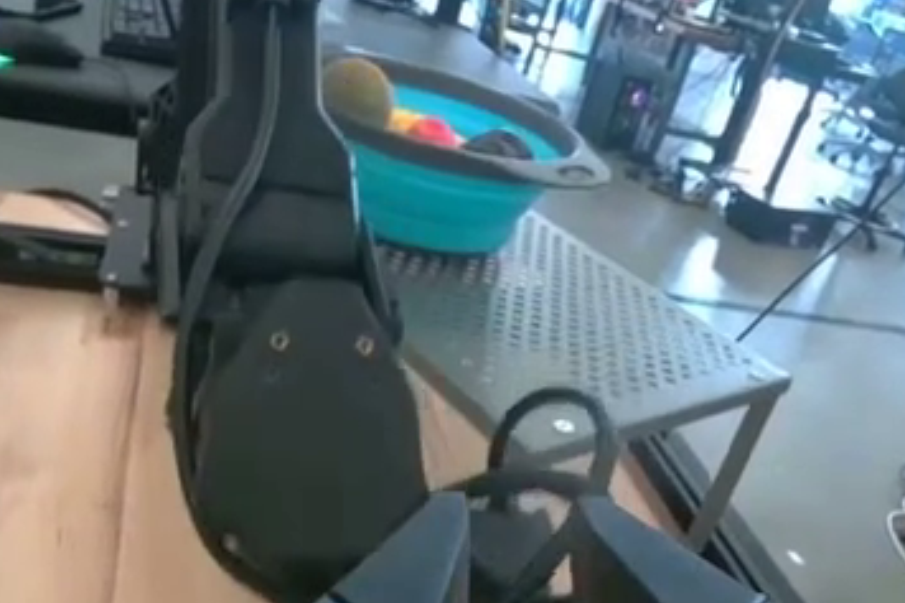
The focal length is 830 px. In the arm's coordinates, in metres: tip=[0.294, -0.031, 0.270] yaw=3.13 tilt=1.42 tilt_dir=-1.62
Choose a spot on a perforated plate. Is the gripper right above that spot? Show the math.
Perforated plate: at (535, 316)
Where the gripper would land: below the picture
Gap right in the picture: about 0.066 m
Gap up in the picture: about 0.356 m
Picture right, in the arm's axes = (cos(yaw), sin(yaw)) = (cos(3.13), sin(3.13)) = (-1.000, 0.012)
Picture up, in the arm's axes = (-sin(yaw), cos(yaw)) = (-0.012, -1.000)
Move = gap right * picture right + gap up * picture up = 0.066 * (-1.000, 0.012) + 0.356 * (-0.012, -1.000) = (-0.070, -0.355) m
Goal = tip + move = (0.294, -0.031) + (-0.070, -0.355) = (0.224, -0.386) m
Length of the move = sqrt((-0.070)^2 + (-0.355)^2) = 0.362 m
Lined up (within 0.02 m)? 0.362 >= 0.02, so no
